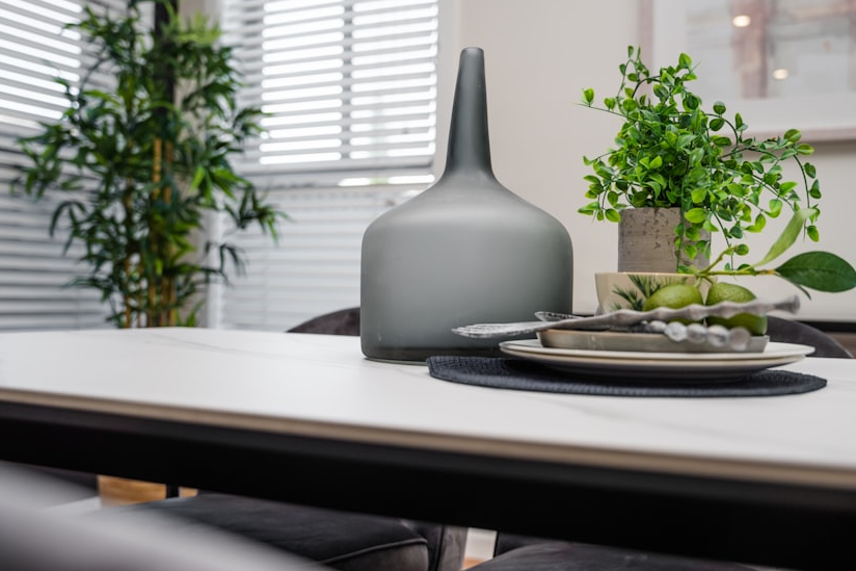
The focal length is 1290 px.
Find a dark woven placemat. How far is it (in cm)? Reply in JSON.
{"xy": [610, 386], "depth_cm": 112.4}
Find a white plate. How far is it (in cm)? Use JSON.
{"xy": [658, 362], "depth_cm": 111.1}
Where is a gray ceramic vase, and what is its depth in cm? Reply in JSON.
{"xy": [460, 251], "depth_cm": 131.5}
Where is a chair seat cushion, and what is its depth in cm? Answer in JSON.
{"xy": [310, 536], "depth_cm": 158.0}
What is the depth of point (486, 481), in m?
0.890
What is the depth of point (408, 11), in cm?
352.6
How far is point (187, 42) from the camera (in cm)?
343.3
